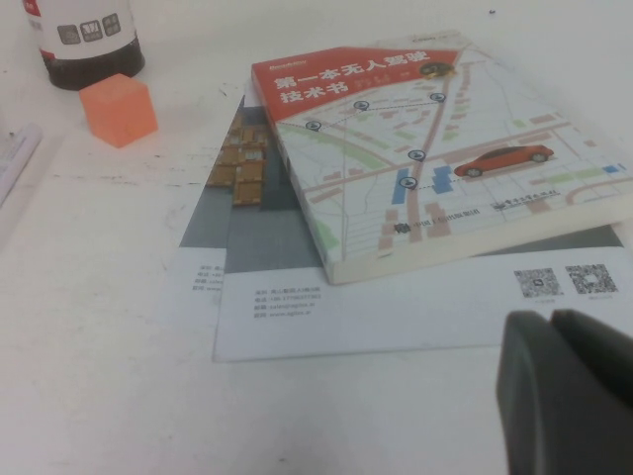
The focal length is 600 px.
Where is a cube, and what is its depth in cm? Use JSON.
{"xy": [117, 103], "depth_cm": 41.7}
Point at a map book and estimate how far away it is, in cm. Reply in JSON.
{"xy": [427, 158], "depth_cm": 36.0}
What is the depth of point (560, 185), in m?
0.329
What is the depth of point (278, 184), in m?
0.383
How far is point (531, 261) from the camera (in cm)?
31.3
